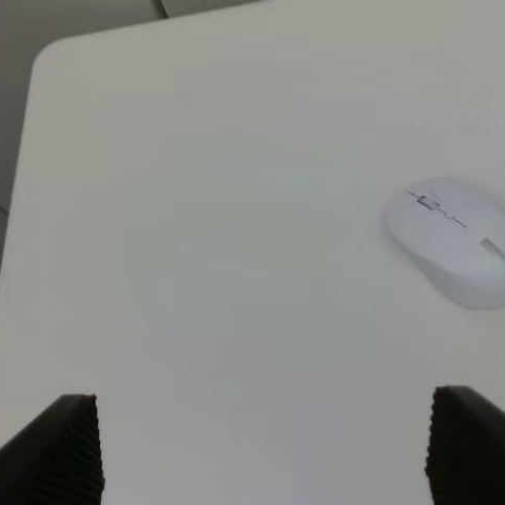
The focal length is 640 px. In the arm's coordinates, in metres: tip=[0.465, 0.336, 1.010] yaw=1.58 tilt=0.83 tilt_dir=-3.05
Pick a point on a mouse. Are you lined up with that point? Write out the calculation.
Mouse: at (461, 242)
Where the gripper would land if lowered vertically: (293, 502)
Error right in the image ~ 0.109 m
Error up in the image ~ 0.147 m
Image right, in the arm's axes = (cos(yaw), sin(yaw)) = (cos(1.58), sin(1.58)) = (-0.009, 1.000)
Image up, in the arm's axes = (-sin(yaw), cos(yaw)) = (-1.000, -0.009)
Move = error right * image right + error up * image up = 0.109 * (-0.009, 1.000) + 0.147 * (-1.000, -0.009) = (-0.148, 0.108) m
Goal = tip + move = (0.465, 0.336) + (-0.148, 0.108) = (0.317, 0.444) m
Length of the move = sqrt((-0.148)**2 + 0.108**2) = 0.183 m
Lined up (within 0.02 m)? 0.183 >= 0.02, so no
